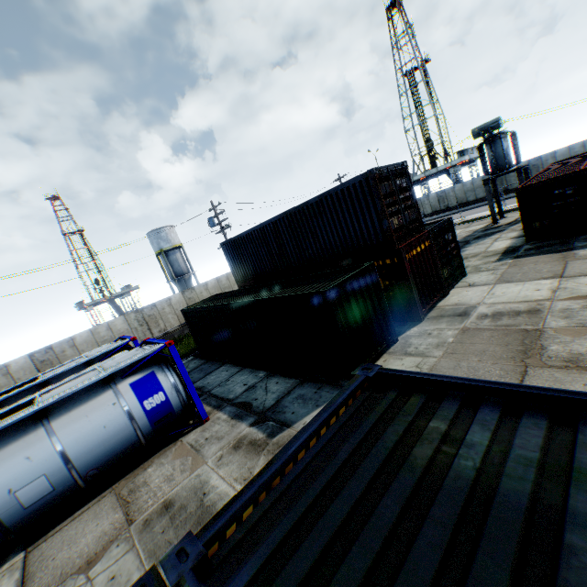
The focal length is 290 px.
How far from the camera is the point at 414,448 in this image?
7.52 feet

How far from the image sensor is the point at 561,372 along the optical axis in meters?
6.38

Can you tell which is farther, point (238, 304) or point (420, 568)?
point (238, 304)

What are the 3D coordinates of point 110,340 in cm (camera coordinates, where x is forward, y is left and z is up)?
(2264, 1412, -364)

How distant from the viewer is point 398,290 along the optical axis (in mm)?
11531

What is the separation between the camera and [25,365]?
19469 mm

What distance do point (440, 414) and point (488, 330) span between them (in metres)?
8.02

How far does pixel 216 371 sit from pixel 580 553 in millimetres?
14044

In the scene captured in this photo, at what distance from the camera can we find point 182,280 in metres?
44.6

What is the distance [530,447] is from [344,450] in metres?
1.32

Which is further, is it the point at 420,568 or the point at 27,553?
the point at 27,553

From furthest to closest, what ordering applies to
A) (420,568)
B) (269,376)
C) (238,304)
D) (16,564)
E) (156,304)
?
1. (156,304)
2. (238,304)
3. (269,376)
4. (16,564)
5. (420,568)

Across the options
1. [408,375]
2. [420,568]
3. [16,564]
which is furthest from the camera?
[16,564]

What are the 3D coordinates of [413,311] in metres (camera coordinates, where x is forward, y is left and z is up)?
(11.38, -4.64, -0.69)

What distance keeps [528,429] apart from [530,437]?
7 centimetres

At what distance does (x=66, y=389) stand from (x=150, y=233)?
127ft

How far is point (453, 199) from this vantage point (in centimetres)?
4294

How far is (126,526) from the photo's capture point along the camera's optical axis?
6648 mm

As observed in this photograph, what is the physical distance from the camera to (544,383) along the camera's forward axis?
6262mm

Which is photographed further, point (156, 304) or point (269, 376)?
point (156, 304)

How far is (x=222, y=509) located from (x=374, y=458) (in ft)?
4.09

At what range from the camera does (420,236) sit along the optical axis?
38.8ft

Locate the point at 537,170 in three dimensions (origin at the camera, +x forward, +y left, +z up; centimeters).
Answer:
(3541, -2949, 1488)
